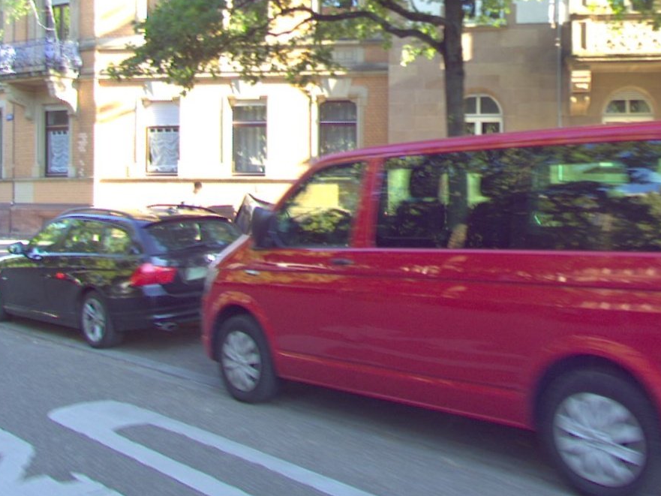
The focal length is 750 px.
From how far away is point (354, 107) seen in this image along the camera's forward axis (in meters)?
20.7

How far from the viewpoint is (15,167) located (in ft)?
77.7

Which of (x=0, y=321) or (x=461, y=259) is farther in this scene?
(x=0, y=321)

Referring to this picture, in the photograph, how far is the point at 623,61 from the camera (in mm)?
17102

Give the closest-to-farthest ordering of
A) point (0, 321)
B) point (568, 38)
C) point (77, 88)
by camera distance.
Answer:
point (0, 321), point (568, 38), point (77, 88)

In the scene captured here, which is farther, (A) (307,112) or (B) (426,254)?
(A) (307,112)

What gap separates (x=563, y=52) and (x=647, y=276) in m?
16.4

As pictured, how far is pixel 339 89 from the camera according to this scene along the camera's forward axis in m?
20.2

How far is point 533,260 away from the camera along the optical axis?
3926 mm

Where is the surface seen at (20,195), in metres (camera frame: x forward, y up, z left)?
(23.61, 1.59, 9.20)

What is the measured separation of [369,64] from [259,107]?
332 centimetres

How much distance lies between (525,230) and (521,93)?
15.7 meters

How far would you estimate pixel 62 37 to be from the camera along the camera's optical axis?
22.9 m

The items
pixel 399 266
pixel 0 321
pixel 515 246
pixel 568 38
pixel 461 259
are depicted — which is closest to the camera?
pixel 515 246

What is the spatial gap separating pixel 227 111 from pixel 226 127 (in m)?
0.44

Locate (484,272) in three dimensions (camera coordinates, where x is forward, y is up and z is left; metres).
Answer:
(4.18, -0.14, -0.88)

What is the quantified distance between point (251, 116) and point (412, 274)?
1752cm

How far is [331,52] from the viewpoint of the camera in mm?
16685

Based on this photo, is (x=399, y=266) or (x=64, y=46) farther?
(x=64, y=46)

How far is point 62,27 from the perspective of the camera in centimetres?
2279

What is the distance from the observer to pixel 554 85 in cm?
1855

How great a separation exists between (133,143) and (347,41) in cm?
797

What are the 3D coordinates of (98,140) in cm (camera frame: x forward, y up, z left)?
(2190, 298, 649)
